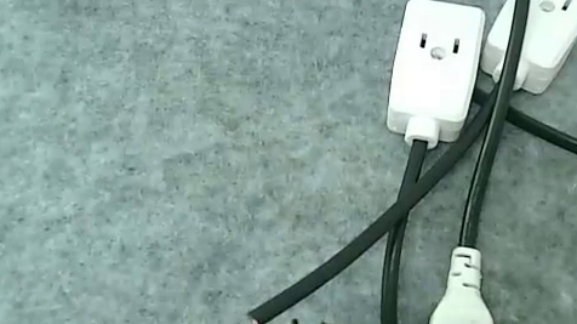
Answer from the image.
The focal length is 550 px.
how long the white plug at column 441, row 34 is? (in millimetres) About 45mm.
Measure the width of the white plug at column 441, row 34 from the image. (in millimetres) About 25mm.
